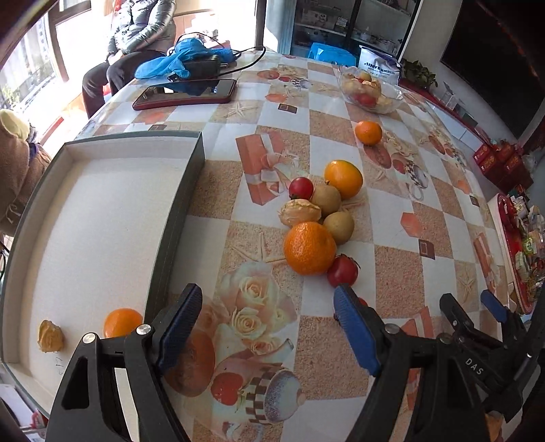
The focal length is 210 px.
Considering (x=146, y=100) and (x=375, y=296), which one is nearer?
(x=375, y=296)

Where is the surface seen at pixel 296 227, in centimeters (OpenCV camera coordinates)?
(1.9, -0.3, 13.9)

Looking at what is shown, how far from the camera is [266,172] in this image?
7.59 inches

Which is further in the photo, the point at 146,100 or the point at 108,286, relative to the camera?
the point at 146,100

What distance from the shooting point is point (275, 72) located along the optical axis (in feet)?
1.019

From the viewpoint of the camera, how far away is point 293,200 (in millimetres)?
155

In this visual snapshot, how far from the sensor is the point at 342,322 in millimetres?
97

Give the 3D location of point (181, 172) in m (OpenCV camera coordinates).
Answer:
(-0.082, -0.057, 0.182)

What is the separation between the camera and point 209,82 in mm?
264

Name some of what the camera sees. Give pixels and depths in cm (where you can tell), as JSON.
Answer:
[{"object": "peeled mandarin", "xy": [300, 211], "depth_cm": 15.0}, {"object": "small yellow-brown fruit", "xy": [50, 336]}, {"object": "white tray", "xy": [177, 218], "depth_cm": 14.6}, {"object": "blue cloth", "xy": [181, 61], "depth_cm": 24.6}, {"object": "lone orange", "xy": [368, 133], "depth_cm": 21.1}, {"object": "phone", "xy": [186, 95], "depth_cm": 24.1}]

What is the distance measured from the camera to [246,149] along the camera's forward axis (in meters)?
0.205

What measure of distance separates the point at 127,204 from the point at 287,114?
0.714ft

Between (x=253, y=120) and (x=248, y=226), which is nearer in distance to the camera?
(x=248, y=226)

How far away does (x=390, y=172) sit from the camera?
0.711 feet

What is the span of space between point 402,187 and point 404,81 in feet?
6.322

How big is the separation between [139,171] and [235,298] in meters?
0.159

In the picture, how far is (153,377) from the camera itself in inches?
1.81

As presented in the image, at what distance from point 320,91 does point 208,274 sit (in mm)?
334
